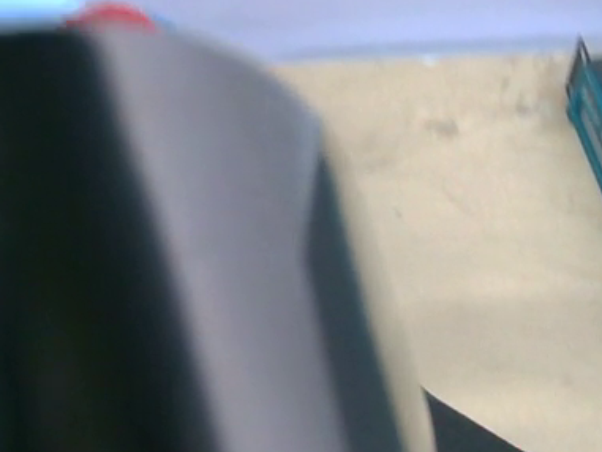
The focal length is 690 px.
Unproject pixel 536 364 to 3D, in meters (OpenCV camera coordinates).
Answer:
(0.128, 0.075, 0.373)

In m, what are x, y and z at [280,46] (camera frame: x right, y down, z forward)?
(-0.017, -0.141, 0.557)

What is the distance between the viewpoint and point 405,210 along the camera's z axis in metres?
0.441

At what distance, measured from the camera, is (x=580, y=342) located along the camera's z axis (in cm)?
37.9

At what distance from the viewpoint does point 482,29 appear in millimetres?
537

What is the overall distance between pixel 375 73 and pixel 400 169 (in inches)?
3.68

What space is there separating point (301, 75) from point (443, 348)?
240 millimetres

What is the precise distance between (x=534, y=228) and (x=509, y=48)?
167 millimetres

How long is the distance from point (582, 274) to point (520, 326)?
5.1 cm

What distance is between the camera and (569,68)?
50.0cm

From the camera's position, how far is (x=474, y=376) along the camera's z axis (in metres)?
0.372

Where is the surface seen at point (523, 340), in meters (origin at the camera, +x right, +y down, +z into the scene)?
(0.123, 0.064, 0.382)

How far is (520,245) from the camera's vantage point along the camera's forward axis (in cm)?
41.9

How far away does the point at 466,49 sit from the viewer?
1.750ft

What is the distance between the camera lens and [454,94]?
49.6cm

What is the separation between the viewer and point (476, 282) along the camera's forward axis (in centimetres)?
40.7

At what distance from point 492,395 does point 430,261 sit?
0.295ft
